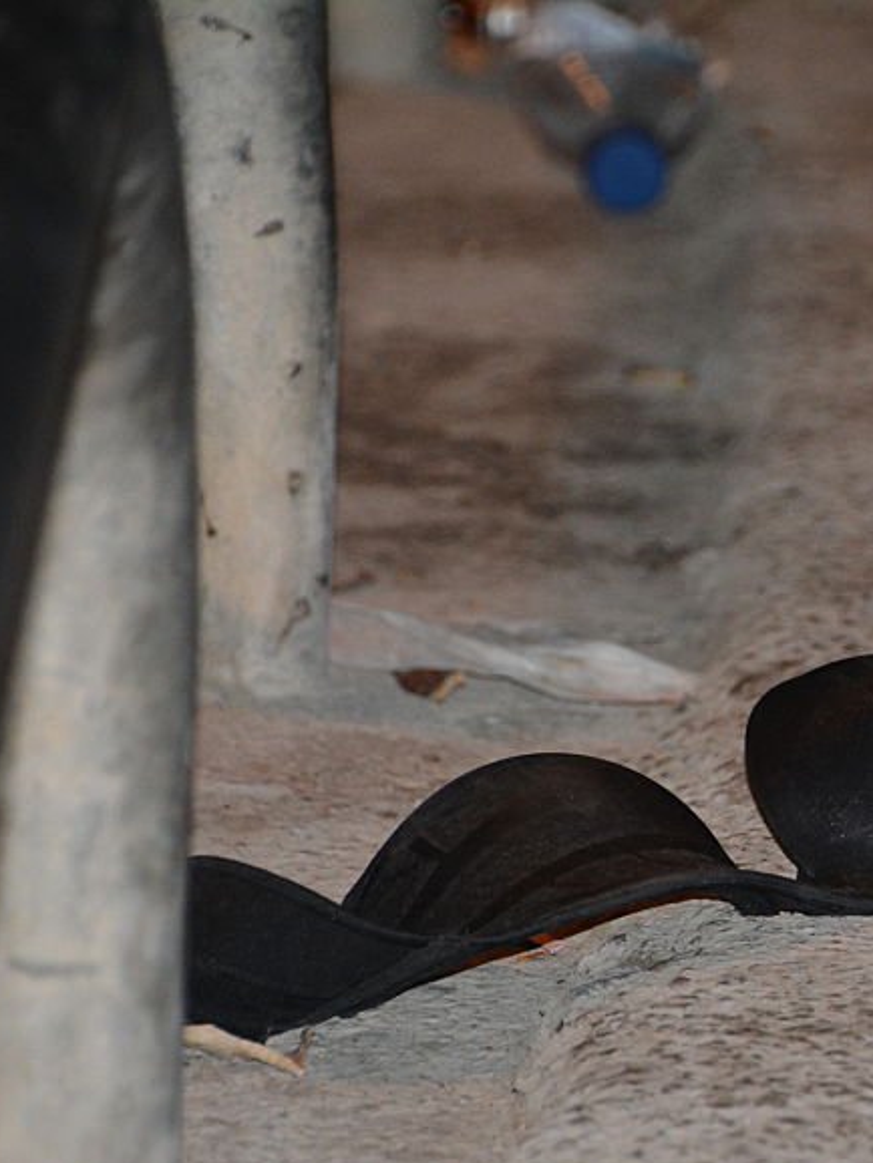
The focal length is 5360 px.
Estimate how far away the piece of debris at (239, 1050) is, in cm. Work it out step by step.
Opposite edges: (183, 1045), (307, 1054)
True size: about 11.4 cm
Size in pixels = sqrt((307 - 183)^2 + (1054 - 1045)^2) = 124 px
Depth = focal length * true size / size in pixels = 5360 * 11.4 / 124 = 492.8 cm
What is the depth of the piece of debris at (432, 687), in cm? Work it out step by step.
Opposite edges: (392, 676), (463, 683)
True size: about 9.0 cm
Size in pixels = sqrt((463 - 392)^2 + (683 - 676)^2) = 71 px
Depth = focal length * true size / size in pixels = 5360 * 9.0 / 71 = 679.4 cm
